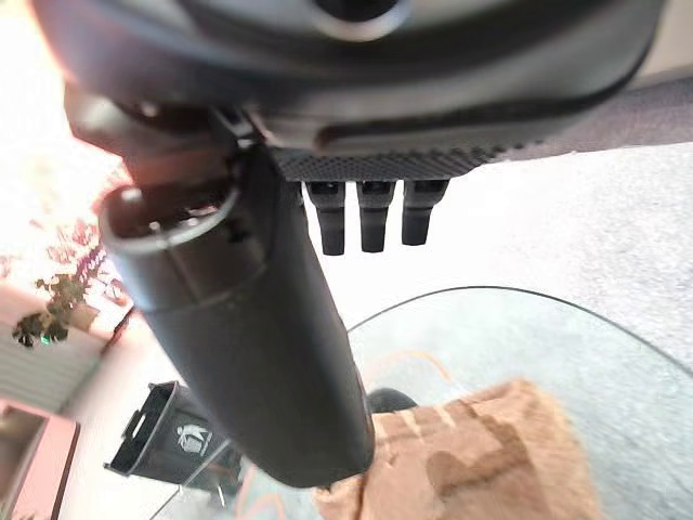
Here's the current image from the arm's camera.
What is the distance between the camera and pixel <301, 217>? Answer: Roughly 72 millimeters.
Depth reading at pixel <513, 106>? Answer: Looks like 60 millimeters.
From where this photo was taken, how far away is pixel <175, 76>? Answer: The depth is 46 millimeters.
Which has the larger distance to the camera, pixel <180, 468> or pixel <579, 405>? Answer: That's pixel <180, 468>.
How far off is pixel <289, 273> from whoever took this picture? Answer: Looks like 66 millimeters.
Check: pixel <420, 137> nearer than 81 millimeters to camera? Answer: yes
